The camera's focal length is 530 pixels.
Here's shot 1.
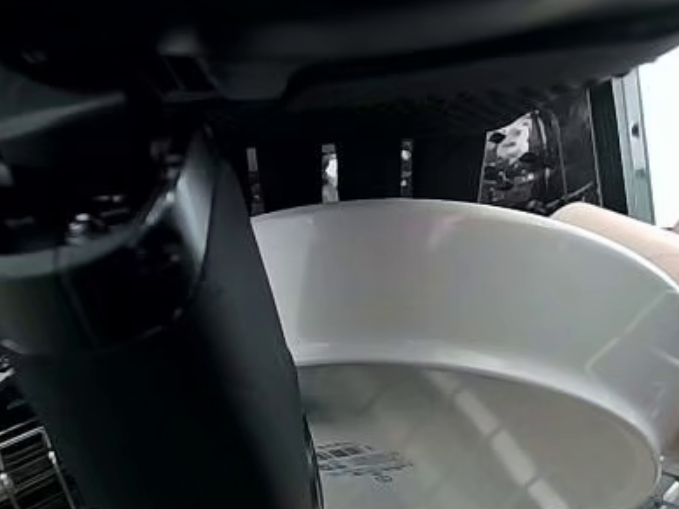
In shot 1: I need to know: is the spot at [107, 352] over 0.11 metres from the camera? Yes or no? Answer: no
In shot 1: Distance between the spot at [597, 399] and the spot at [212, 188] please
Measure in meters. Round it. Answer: 0.09 metres
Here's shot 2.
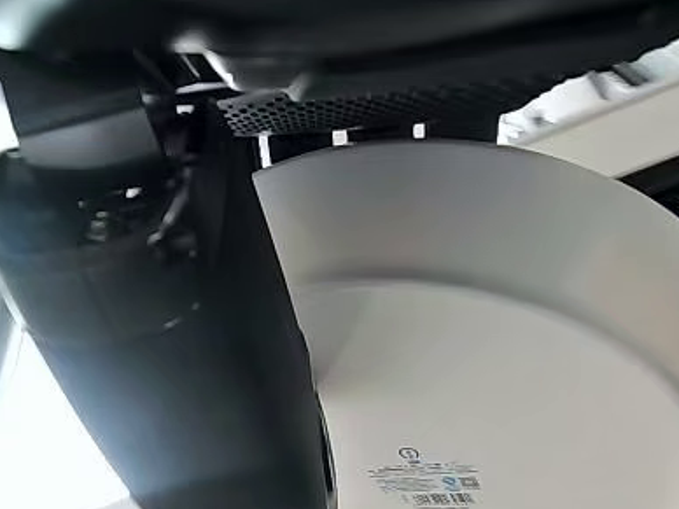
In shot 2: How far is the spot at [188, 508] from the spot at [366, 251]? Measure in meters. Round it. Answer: 0.06 metres
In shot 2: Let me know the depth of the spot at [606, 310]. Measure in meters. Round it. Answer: 0.12 metres
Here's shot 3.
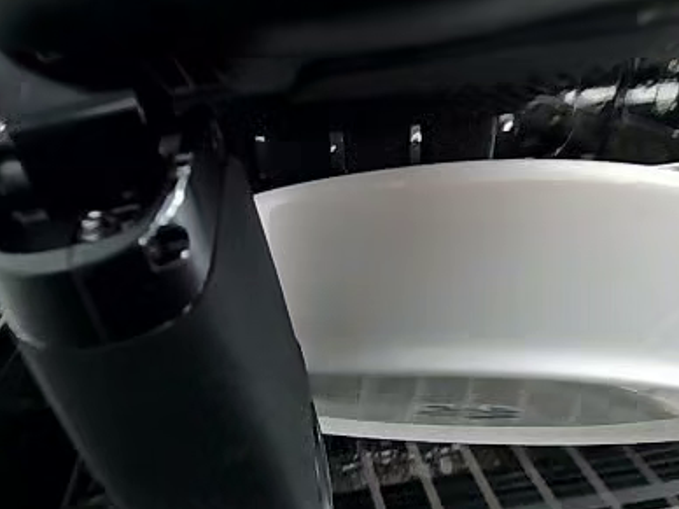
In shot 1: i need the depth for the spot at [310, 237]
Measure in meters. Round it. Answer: 0.10 metres
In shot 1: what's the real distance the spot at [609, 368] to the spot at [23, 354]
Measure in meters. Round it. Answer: 0.10 metres
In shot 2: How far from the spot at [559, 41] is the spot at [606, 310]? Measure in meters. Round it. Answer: 0.08 metres
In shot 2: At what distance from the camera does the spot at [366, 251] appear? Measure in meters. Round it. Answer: 0.12 metres
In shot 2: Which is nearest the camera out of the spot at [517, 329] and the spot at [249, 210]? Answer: the spot at [249, 210]
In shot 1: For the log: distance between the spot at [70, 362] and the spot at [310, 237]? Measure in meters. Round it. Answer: 0.05 metres
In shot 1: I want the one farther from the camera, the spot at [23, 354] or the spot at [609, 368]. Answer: the spot at [609, 368]
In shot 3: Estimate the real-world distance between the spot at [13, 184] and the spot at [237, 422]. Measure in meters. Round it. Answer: 0.04 metres
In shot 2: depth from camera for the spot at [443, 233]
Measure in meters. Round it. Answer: 0.12 metres
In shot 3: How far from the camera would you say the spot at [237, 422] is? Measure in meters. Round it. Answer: 0.07 metres
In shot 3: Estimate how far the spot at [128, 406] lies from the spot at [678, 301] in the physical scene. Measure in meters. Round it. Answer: 0.13 metres
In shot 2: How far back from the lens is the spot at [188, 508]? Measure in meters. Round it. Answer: 0.08 metres
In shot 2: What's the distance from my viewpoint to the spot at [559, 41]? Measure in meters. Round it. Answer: 0.05 metres
